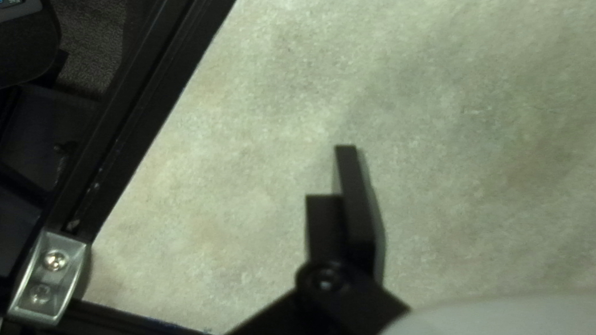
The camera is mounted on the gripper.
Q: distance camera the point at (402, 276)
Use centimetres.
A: 28.9 centimetres
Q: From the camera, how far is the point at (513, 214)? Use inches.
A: 11.1 inches
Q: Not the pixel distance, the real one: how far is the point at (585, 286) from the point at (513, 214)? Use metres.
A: 0.078 metres
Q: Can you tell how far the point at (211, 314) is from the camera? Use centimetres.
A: 27.8 centimetres
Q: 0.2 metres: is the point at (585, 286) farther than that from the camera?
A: Yep
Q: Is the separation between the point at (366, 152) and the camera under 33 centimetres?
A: Yep
